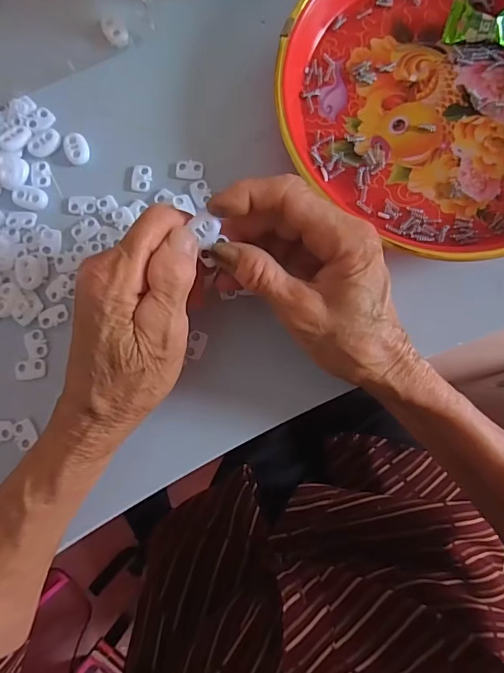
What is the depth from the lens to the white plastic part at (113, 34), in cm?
31.1
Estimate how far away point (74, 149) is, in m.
0.298
